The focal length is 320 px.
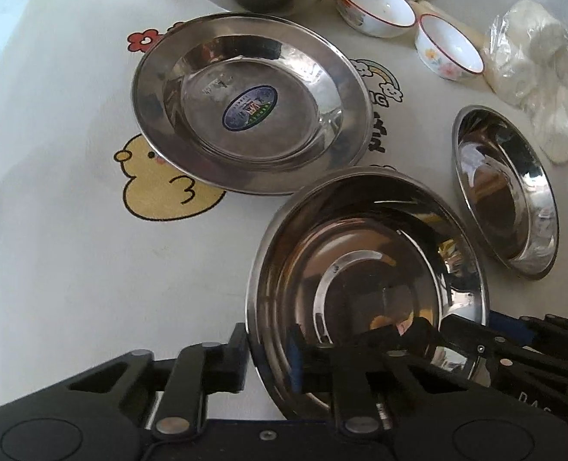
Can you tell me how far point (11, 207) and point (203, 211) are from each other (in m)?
0.131

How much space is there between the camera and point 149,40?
212 mm

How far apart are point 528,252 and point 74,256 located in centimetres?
35.8

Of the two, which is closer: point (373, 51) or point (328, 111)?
point (328, 111)

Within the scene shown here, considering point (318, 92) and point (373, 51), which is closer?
point (318, 92)

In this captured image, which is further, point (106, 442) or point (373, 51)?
point (373, 51)

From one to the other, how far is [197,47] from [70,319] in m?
0.202

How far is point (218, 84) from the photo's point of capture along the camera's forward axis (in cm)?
21.4

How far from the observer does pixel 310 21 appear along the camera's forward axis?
0.863 ft

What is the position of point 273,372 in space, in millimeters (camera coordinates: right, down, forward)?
(-4, 64, 137)

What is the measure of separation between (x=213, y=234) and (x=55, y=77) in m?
0.183

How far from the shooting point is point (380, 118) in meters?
0.246

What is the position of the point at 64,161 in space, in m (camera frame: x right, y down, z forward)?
(-0.141, -0.048, 0.170)

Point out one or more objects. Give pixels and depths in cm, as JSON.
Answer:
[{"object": "sticker plate", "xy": [252, 105], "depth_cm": 21.6}]

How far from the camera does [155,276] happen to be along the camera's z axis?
16.8cm

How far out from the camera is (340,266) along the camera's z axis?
0.606 ft

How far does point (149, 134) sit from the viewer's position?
6.48 inches

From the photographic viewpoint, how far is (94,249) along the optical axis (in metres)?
0.163
